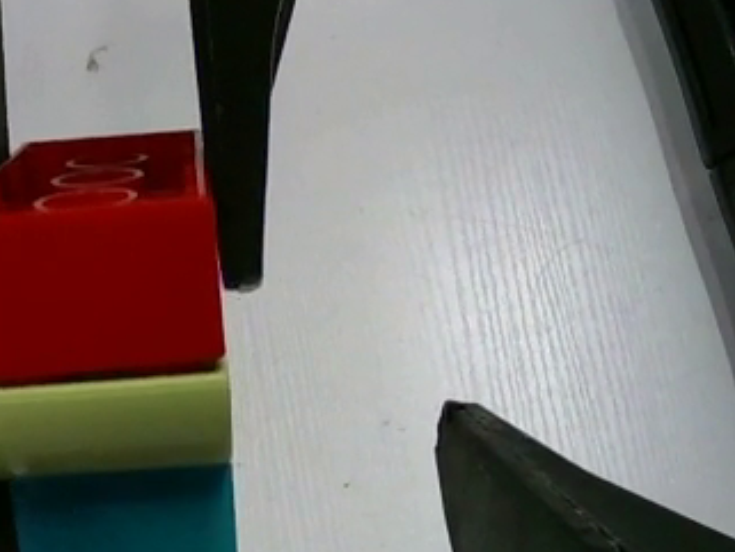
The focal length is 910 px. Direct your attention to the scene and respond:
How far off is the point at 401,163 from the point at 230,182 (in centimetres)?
33.8

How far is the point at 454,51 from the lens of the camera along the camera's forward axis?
481 mm

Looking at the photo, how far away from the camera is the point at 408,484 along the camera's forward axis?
398mm

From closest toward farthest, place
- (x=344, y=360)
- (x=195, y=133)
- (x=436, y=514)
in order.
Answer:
(x=195, y=133) → (x=436, y=514) → (x=344, y=360)

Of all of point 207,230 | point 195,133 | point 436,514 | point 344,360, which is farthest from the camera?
point 344,360

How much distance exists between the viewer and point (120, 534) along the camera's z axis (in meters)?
0.119

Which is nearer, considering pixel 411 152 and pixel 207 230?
pixel 207 230

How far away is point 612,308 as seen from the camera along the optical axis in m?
0.430

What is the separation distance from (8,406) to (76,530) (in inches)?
1.01

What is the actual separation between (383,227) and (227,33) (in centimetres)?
33.3

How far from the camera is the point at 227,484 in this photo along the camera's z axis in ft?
0.389

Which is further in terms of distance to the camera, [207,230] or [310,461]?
[310,461]

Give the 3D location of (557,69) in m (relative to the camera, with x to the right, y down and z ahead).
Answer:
(0.095, -0.104, 0.477)

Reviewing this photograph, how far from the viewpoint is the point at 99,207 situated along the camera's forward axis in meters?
0.098

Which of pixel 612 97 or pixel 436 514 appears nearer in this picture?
pixel 436 514

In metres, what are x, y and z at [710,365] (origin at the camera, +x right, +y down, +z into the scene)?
(0.149, 0.040, 0.421)

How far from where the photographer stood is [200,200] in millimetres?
99

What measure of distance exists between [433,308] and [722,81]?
0.163 m

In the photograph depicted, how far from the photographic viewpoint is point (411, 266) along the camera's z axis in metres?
0.436

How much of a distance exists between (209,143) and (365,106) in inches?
14.04

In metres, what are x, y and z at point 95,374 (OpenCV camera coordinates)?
(-0.032, 0.012, 0.103)

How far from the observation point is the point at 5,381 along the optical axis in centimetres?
10.1

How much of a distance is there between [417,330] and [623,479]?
0.354 ft
